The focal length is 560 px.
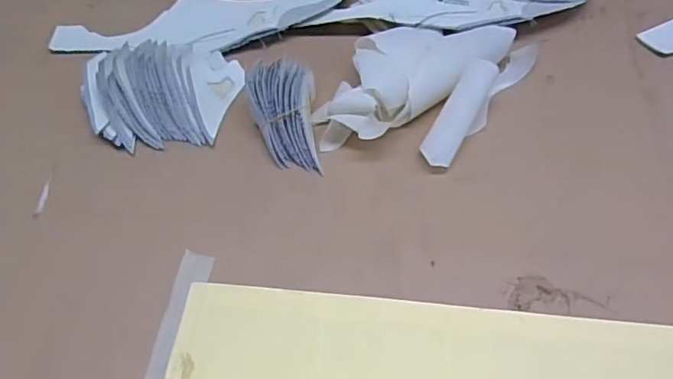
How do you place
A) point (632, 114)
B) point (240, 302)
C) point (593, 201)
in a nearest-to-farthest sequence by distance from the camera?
point (240, 302) < point (593, 201) < point (632, 114)

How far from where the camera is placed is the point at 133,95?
0.46m

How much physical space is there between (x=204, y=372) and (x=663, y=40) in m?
0.50

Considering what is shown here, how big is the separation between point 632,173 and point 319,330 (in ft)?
0.90

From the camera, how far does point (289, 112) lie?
0.44 m

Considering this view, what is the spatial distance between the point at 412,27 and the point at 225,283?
0.888 feet

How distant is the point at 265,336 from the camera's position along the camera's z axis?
371mm

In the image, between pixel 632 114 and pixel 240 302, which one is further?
pixel 632 114

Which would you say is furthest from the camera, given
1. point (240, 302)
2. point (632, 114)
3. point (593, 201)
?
point (632, 114)

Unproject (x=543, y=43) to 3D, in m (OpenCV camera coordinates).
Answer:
(0.192, -0.135, 0.524)

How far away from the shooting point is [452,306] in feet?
1.25

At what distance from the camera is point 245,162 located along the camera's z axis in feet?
1.50

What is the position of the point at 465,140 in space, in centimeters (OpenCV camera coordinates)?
(10.5, -4.0, 46.1)

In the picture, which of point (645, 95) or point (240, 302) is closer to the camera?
point (240, 302)

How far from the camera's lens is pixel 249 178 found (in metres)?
0.45

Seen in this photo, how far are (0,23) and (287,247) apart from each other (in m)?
0.37

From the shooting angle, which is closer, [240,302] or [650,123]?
[240,302]

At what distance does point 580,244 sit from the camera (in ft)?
1.34

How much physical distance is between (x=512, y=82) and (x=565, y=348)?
9.50 inches

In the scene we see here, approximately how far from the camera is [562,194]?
435 millimetres

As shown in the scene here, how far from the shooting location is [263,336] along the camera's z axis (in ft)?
1.22

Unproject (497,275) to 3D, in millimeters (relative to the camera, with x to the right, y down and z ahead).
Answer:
(112, 60, 393)

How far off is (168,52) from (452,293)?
0.30m
